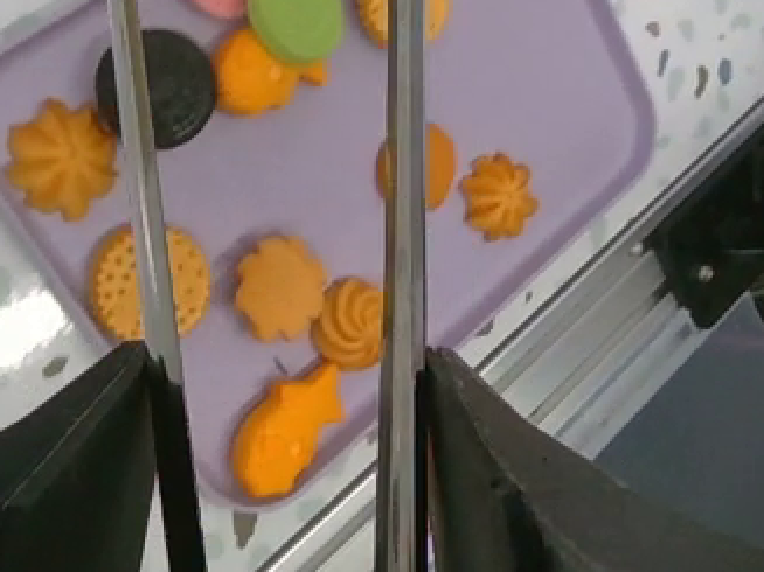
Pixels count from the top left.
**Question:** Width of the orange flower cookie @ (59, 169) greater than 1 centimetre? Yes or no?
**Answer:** Yes

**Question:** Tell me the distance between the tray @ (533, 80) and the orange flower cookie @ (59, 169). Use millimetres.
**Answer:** roughly 241 millimetres

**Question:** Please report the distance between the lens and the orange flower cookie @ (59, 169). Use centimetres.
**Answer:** The camera is 33.4 centimetres from the orange flower cookie @ (59, 169).

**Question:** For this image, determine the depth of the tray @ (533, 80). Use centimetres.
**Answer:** I'd estimate 45.8 centimetres.

